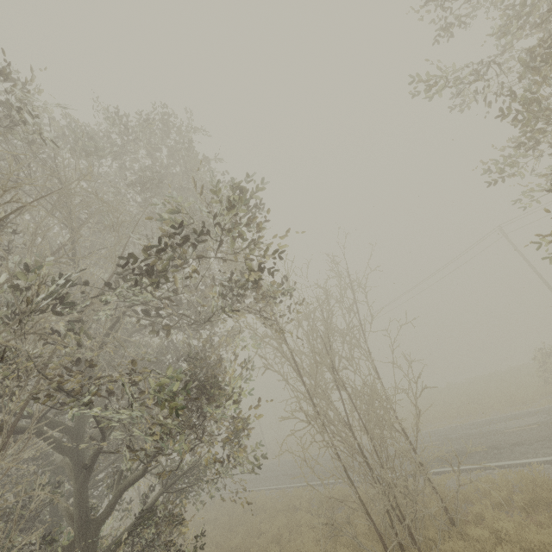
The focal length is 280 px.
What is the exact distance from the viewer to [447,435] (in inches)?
672

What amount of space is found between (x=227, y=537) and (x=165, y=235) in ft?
57.2

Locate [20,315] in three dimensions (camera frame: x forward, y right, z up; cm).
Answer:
(438, -406, -62)

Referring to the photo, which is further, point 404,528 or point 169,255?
point 404,528

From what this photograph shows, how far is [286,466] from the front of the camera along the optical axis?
87.3 ft

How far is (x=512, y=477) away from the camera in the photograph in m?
10.2

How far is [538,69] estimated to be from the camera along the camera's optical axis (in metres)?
5.10

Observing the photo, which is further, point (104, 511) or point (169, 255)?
point (104, 511)

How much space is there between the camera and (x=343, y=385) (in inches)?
396

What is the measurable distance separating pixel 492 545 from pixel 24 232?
13.8m

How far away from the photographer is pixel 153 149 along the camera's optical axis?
408 inches

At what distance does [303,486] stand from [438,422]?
11.7 metres

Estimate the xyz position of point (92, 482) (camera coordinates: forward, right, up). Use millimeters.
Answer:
(10008, -6646, -7490)

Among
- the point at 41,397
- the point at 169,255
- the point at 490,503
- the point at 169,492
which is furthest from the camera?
the point at 490,503

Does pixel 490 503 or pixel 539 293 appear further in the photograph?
pixel 539 293

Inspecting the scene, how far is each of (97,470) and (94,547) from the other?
152 inches

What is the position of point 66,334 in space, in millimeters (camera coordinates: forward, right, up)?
(5492, -4162, -1159)

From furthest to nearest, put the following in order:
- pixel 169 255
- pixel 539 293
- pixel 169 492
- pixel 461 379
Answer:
pixel 539 293
pixel 461 379
pixel 169 492
pixel 169 255

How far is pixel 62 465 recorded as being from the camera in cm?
816

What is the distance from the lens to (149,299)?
5934 millimetres
